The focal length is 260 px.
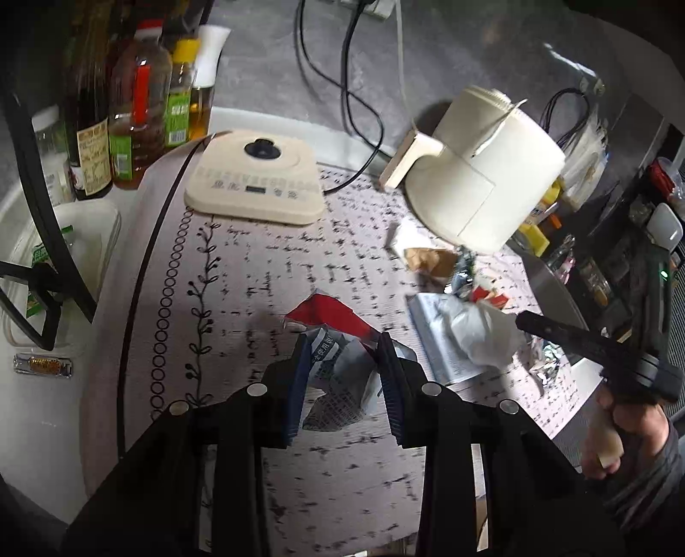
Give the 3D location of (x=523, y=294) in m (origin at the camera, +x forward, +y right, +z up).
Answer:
(0.420, 0.349, -0.039)

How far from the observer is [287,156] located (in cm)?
36.4

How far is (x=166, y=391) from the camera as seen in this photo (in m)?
0.15

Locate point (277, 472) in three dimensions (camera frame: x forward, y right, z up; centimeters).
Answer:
(14.1, -4.5, -13.8)

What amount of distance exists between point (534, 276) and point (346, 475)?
785mm

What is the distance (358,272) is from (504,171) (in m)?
0.26

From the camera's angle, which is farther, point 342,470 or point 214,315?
point 214,315

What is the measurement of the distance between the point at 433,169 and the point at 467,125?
0.10 m

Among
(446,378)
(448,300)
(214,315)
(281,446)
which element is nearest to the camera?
(281,446)

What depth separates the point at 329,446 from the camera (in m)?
0.17

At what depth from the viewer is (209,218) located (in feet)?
0.88

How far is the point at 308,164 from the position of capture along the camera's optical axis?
36.9 centimetres

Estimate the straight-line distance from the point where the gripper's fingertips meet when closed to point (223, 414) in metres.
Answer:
0.08

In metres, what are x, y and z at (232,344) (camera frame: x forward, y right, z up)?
(0.193, -0.087, -0.056)

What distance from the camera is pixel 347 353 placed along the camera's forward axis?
116mm

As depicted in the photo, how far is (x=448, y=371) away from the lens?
225 millimetres

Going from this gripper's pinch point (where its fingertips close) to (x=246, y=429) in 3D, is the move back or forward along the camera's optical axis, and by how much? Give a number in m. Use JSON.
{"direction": "back", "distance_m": 0.073}

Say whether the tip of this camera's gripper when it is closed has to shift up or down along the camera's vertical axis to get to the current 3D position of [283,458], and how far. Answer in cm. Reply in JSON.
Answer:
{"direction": "down", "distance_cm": 9.5}

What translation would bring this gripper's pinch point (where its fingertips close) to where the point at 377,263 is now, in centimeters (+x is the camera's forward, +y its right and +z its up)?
(19.0, 4.4, 4.8)

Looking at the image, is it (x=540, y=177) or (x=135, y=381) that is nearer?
(x=135, y=381)

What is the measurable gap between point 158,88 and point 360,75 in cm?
33.6

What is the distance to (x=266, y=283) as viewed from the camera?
9.58 inches

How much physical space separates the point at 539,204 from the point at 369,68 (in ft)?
1.90

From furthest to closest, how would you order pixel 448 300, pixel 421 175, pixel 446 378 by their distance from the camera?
pixel 421 175
pixel 448 300
pixel 446 378

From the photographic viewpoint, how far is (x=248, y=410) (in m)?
0.07

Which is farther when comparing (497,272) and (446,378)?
(497,272)

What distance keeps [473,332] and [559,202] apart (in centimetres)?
75.5
